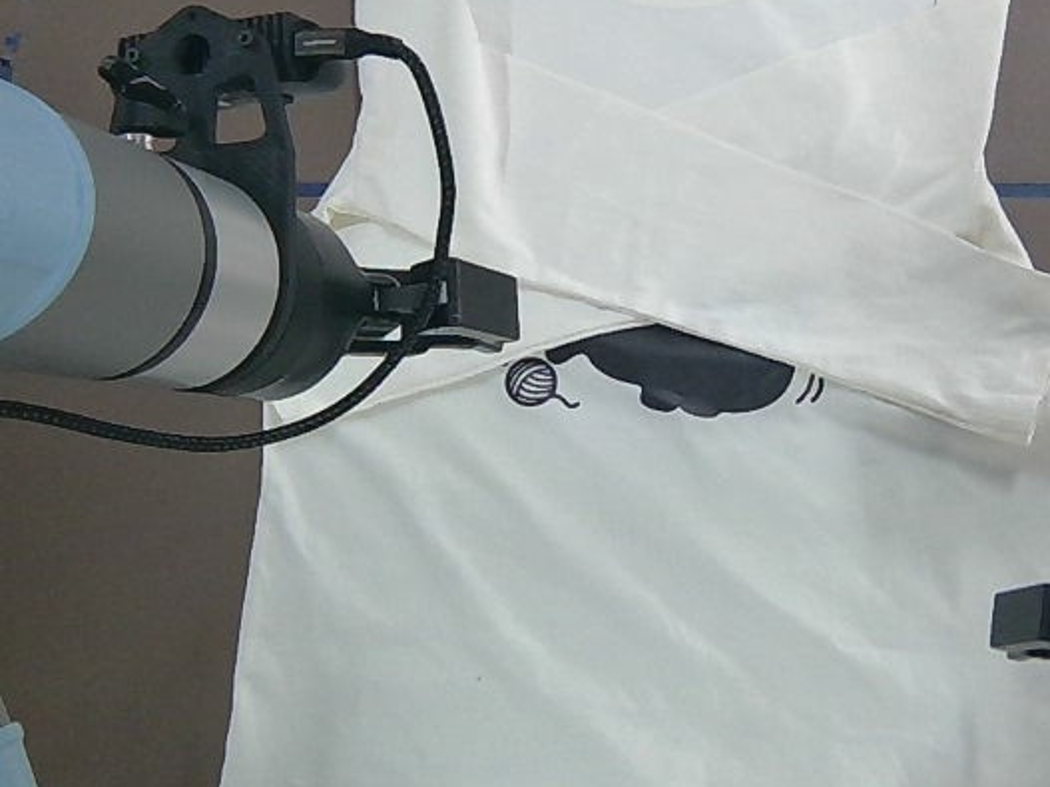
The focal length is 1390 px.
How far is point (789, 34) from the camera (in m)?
0.937
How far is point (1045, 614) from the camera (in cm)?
64.4
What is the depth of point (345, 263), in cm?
51.6
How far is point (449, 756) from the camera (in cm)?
76.9
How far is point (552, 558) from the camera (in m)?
0.810
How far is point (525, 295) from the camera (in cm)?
86.0
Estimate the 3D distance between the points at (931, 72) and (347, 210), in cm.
39.3
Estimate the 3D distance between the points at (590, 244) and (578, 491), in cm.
15.9
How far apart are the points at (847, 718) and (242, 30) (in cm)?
50.0
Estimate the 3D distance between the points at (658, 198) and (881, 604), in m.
0.289
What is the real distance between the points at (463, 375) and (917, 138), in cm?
32.9
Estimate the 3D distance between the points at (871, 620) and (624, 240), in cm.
27.7
